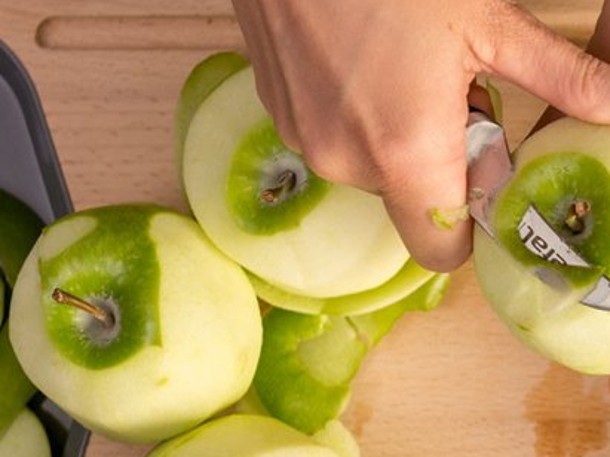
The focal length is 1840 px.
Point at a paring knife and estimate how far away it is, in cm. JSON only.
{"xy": [533, 221], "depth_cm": 52.6}
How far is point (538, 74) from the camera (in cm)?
52.2
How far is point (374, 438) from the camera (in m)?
0.649
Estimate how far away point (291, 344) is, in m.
0.634
